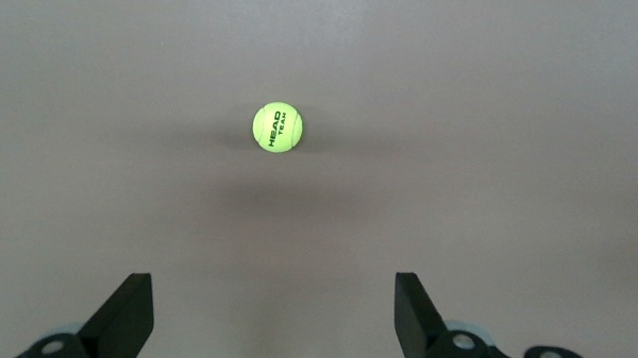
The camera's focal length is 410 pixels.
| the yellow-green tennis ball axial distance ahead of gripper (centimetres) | 36.2 |
